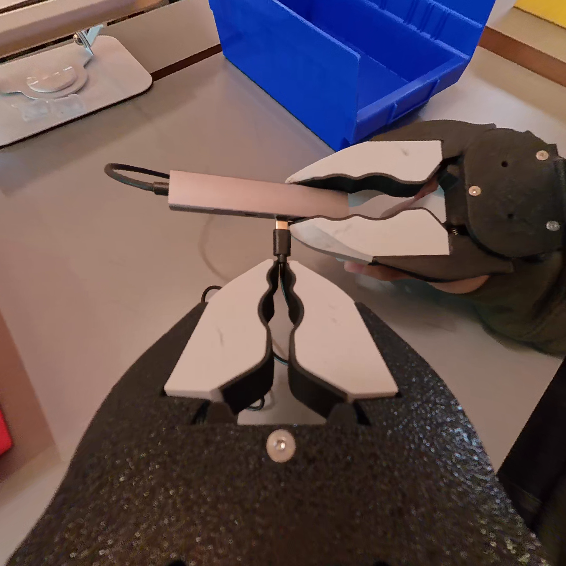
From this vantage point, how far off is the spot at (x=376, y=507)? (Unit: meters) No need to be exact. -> 0.04 m
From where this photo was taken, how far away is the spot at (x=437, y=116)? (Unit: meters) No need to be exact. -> 0.33 m
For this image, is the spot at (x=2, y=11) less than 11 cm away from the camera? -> no
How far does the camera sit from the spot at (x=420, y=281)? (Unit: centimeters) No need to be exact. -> 24 cm
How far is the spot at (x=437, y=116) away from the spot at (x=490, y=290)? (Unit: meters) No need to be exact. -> 0.29 m
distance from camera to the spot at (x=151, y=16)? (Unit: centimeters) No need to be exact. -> 41 cm
